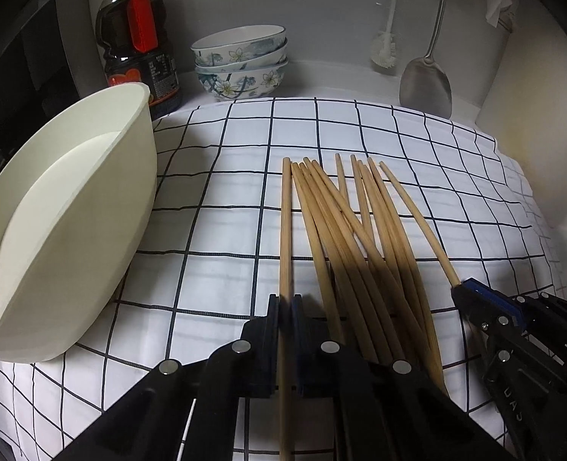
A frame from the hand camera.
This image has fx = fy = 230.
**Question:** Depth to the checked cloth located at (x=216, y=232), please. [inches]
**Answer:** 6.2

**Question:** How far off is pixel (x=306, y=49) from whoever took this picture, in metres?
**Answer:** 0.284

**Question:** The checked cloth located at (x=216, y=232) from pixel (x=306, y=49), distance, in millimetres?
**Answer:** 323

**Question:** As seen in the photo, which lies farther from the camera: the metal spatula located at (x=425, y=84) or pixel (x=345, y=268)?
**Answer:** metal spatula located at (x=425, y=84)

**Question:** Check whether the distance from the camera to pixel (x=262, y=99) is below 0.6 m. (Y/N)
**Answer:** Y

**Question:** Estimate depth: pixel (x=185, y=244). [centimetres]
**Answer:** 15.1

